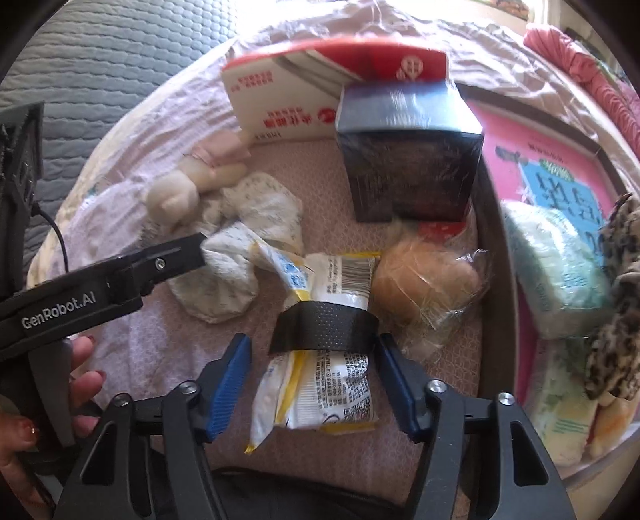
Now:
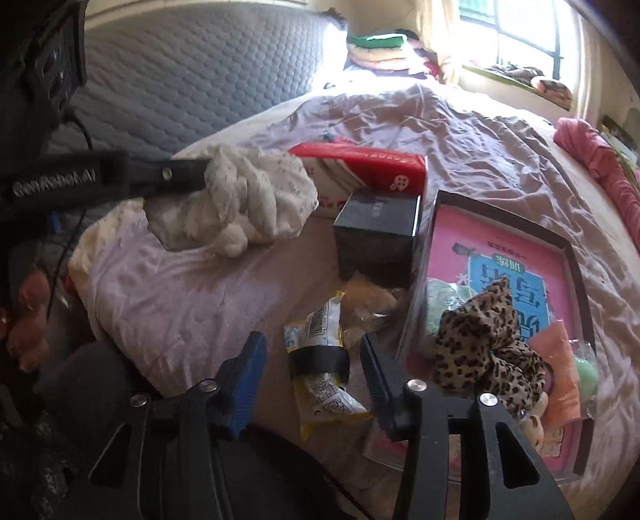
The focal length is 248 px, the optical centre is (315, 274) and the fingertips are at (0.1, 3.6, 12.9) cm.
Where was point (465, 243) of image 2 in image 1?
[505, 146]
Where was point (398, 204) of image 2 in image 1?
[425, 91]
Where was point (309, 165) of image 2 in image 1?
[262, 70]
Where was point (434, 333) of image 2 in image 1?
[573, 304]
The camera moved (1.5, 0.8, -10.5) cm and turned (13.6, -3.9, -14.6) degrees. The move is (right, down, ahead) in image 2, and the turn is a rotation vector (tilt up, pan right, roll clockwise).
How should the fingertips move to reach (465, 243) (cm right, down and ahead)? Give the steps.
In image 1: (505, 146)
Lens distortion: too large to triangulate
Depth by eye ≈ 25.0 cm
Right of the camera ≈ 17.5 cm
Down from the camera ≈ -3.6 cm
Offset = (right, down, depth) − fingertips = (17.5, -3.6, 25.0) − (0.1, 3.6, 12.9) = (17.4, -7.2, 12.1) cm
Between the fingers? no
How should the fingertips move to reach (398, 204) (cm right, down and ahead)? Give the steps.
In image 1: (425, 91)
Lens distortion: too large to triangulate
Depth by eye ≈ 22.7 cm
Right of the camera ≈ 8.2 cm
Down from the camera ≈ -6.9 cm
Offset = (right, down, depth) − fingertips = (8.2, -6.9, 22.7) − (0.1, 3.6, 12.9) = (8.1, -10.5, 9.8) cm
Between the fingers? no
